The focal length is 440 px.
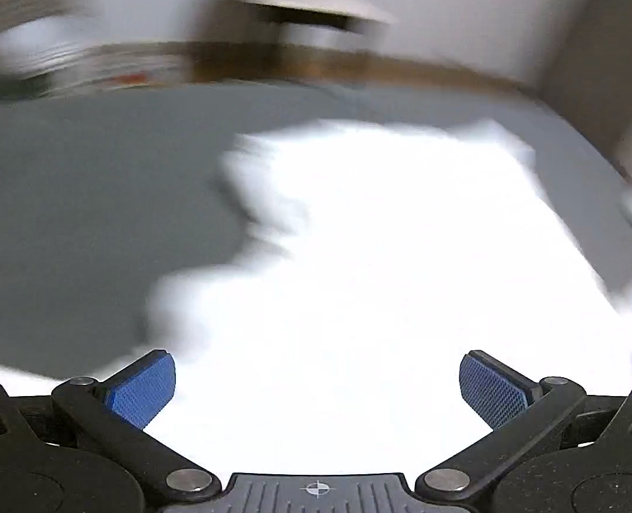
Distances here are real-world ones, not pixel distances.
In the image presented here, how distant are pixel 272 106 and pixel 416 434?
0.379 metres

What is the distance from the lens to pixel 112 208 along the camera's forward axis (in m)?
0.322

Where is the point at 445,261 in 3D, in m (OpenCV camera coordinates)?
(0.117, 0.005, 0.386)

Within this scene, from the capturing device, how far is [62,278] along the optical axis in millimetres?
268

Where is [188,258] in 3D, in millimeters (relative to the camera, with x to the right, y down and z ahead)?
(-92, 1, 310)

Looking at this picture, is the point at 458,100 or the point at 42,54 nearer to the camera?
the point at 458,100

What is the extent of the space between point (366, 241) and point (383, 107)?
0.271m

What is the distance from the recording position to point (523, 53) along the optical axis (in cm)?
230.1

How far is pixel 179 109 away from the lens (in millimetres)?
433

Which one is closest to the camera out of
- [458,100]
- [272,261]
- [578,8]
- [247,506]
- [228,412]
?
[247,506]

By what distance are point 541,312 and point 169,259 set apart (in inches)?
13.11

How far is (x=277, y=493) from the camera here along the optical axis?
0.060 metres

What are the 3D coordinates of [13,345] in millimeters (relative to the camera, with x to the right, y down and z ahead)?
(-190, 56, 225)

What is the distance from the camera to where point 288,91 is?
0.519 metres

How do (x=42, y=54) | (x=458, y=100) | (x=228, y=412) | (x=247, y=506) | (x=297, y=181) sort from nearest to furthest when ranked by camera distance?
(x=247, y=506) < (x=228, y=412) < (x=297, y=181) < (x=458, y=100) < (x=42, y=54)

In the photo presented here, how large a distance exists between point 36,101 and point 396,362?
1.441 feet

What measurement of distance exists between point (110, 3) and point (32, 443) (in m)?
1.613

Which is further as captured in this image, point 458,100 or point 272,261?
point 458,100

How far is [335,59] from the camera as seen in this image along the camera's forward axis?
1857mm

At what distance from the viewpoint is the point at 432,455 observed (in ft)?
0.844

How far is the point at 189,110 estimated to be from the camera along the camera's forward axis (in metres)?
0.436

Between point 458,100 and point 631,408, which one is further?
point 458,100

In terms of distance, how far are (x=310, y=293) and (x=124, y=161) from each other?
20.5 cm
